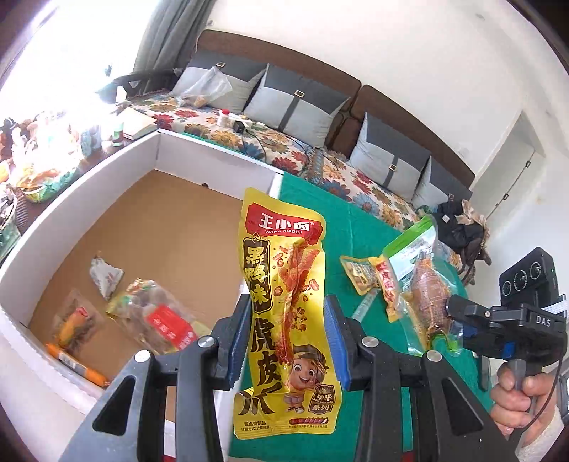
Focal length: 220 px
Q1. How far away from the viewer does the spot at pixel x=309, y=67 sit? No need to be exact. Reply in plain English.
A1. The distance from the camera to the spot at pixel x=309, y=67 is 111 cm.

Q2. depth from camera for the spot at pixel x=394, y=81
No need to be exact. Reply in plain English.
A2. The spot at pixel x=394, y=81 sits 112 cm from the camera.

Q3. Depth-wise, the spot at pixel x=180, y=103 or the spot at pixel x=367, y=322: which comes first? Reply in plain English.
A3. Of the spot at pixel x=367, y=322 and the spot at pixel x=180, y=103, the one nearer the lens is the spot at pixel x=367, y=322.

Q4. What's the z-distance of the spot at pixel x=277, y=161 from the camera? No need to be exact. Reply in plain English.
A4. Relative to the camera, the spot at pixel x=277, y=161 sits at a depth of 94 cm.

